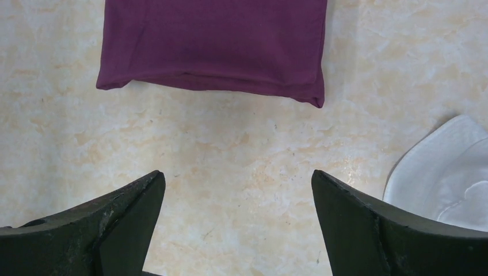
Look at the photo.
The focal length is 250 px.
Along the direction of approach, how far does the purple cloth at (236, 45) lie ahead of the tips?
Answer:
Looks like 275 mm.
